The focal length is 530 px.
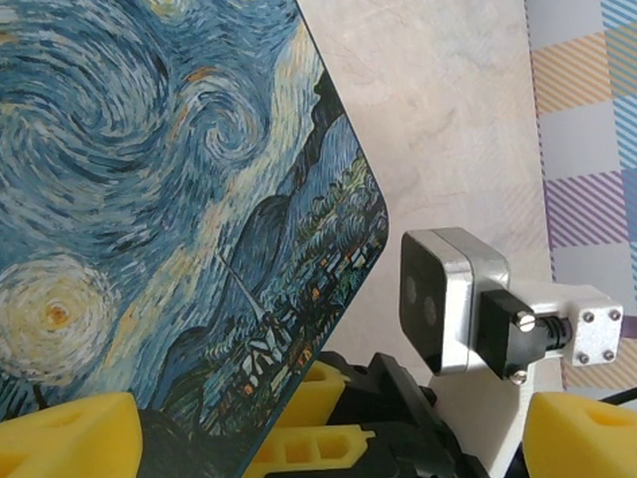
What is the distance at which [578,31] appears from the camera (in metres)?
0.66

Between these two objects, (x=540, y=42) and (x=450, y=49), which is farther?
(x=540, y=42)

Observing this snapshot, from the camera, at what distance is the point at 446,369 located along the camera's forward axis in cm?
15.3

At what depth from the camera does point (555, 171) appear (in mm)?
678

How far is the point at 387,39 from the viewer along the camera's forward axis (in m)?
0.35

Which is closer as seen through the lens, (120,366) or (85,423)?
(85,423)

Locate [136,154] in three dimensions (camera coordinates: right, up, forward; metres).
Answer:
(-0.037, 0.017, 0.108)

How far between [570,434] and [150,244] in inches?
3.31

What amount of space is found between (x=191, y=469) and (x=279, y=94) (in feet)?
0.31

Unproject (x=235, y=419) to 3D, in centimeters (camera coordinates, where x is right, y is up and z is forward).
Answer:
(-2.0, -4.2, 12.6)

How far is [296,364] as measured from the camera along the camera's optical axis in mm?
144

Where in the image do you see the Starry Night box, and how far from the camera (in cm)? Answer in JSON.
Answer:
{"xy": [107, 166], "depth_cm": 10.3}

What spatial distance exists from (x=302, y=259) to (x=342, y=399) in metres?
0.07

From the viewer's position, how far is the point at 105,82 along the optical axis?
0.10 metres

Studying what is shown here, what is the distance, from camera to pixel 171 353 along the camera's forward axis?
0.11m

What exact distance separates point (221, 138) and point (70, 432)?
7.4cm

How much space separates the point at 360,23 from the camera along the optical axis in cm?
33.0

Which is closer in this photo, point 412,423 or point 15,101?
point 15,101
